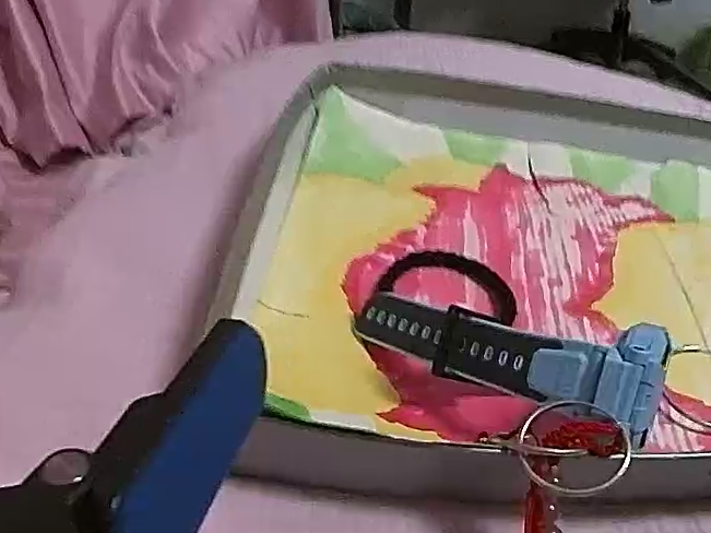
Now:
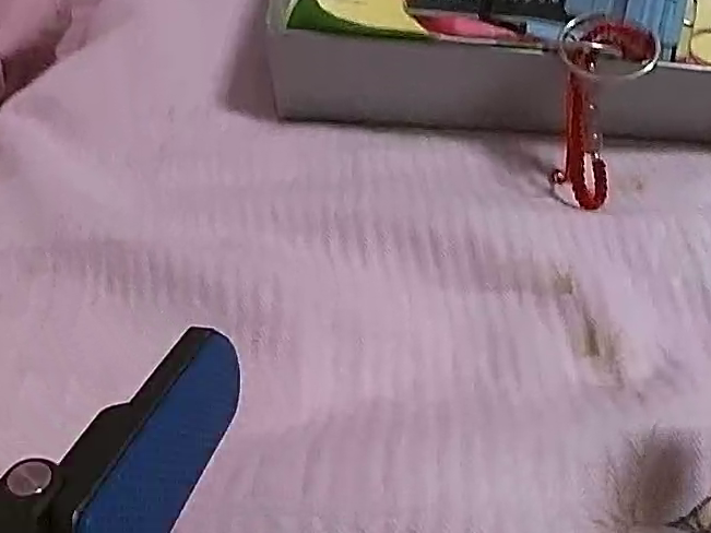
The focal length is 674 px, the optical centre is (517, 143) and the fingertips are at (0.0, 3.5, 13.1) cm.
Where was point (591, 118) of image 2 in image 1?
[551, 516]
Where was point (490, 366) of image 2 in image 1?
out of view
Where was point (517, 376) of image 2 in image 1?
out of view
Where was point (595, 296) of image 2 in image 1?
out of view
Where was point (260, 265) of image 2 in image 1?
out of view
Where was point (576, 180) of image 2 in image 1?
out of view
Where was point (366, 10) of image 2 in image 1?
[310, 327]
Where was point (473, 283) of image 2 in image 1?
out of view
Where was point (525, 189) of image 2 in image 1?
out of view
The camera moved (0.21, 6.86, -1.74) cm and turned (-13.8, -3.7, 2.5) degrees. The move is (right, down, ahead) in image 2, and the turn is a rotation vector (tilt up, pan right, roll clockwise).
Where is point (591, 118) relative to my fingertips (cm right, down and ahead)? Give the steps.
Match in image 1: (551, 516)
Lens distortion: too large to triangulate
Depth ≈ 20.1 cm
Right of the camera = (x − centre x) × depth / focal length = (591 − 517) × 20.1 / 674 = 2.2 cm
Down from the camera = (y − centre y) × depth / focal length = (118 − 143) × 20.1 / 674 = -0.7 cm
Offset = (right, down, depth) − fingertips = (2.2, -0.7, 20.1) − (0.0, 3.5, 13.1) = (2.2, -4.2, 7.0) cm
If I closed now, would that point be between the fingertips? no
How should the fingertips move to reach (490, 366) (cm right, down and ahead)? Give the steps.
Match in image 1: out of view, so can't triangulate
Depth ≈ 14.8 cm
Right of the camera ≈ -0.6 cm
Down from the camera ≈ 5.1 cm
Offset = (right, down, depth) − fingertips = (-0.6, 5.1, 14.8) − (0.0, 3.5, 13.1) = (-0.6, 1.6, 1.7) cm
If I closed now, would that point be between the fingertips? no
